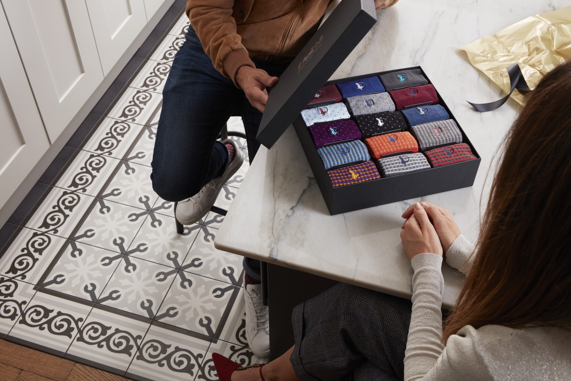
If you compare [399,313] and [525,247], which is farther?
[399,313]

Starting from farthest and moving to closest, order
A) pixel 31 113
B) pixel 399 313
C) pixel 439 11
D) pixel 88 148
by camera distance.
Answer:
pixel 88 148
pixel 31 113
pixel 439 11
pixel 399 313

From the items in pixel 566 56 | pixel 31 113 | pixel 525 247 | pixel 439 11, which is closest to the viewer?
pixel 525 247

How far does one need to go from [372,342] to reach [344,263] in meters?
0.16

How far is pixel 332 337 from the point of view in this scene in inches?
36.1

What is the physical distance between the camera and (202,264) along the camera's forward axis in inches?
67.2

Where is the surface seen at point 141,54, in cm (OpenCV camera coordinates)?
(-73, -69, 240)

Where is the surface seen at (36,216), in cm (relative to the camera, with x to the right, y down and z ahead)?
(-94, 10, 179)

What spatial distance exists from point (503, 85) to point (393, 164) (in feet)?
1.53

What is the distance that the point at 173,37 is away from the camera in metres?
2.49

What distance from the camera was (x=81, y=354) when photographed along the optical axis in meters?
1.47

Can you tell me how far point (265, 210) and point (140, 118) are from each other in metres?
1.41

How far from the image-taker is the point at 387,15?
1369mm

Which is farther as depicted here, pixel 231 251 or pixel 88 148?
pixel 88 148

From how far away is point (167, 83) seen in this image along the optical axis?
140 centimetres

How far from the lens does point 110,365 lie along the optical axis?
1.46 meters

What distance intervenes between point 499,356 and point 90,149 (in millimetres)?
1826

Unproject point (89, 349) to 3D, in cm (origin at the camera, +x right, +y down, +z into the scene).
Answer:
(-61, 50, 149)

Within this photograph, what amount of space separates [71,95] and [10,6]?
453mm

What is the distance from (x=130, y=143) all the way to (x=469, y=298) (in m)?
1.69

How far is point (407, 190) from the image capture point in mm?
910

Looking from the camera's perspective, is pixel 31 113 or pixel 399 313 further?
pixel 31 113

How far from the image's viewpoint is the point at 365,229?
0.89m
